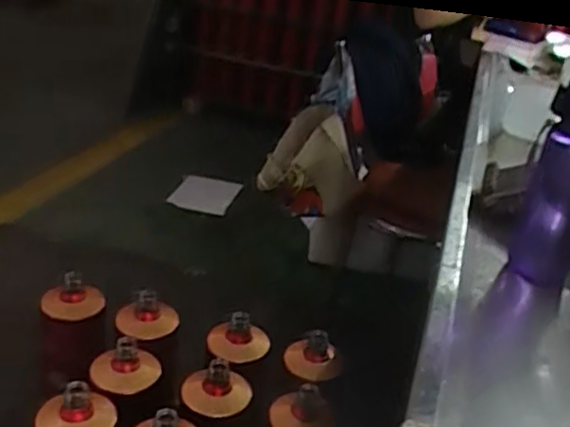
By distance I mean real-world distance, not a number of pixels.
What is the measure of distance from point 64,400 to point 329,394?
0.296 m

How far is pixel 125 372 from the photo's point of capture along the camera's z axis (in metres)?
0.780

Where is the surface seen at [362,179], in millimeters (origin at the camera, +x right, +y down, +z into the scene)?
(197, -88, 1696)

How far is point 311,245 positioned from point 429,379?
1362 mm

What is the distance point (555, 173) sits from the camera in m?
0.739

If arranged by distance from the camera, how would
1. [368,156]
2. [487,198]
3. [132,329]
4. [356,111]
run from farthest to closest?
[368,156] > [356,111] > [487,198] > [132,329]

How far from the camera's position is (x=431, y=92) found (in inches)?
72.47

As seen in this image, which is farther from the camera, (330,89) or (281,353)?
(330,89)

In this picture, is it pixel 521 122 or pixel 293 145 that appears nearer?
pixel 521 122

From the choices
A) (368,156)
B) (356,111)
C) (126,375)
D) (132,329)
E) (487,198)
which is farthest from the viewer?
(368,156)

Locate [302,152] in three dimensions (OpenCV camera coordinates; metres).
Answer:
(0.039, -0.140, 1.541)

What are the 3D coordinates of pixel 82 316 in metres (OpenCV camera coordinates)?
(-0.270, 0.138, 0.901)

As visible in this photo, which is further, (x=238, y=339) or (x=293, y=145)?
(x=293, y=145)

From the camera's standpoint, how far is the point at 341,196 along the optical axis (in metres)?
1.677

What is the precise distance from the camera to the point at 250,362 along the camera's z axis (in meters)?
0.861

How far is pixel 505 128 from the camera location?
4.332 ft

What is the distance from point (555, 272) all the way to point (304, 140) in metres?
0.891

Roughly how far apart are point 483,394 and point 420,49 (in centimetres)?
130.8

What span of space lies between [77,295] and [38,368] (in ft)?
0.522

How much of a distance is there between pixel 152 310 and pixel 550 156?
52.2 cm

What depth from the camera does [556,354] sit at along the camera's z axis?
2.209ft

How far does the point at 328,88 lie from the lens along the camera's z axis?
1.589 metres

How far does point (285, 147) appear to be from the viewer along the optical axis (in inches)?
61.27
